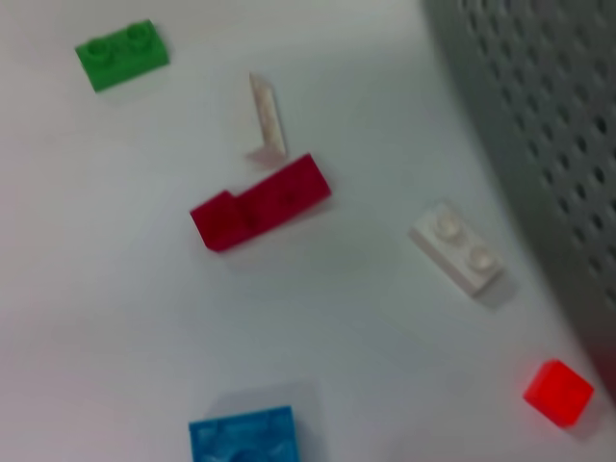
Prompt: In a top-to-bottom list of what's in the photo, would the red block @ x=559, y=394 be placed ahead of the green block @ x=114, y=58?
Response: no

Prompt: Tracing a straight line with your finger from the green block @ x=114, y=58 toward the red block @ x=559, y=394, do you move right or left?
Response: right

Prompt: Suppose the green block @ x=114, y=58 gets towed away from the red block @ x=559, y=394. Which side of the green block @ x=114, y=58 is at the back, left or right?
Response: right

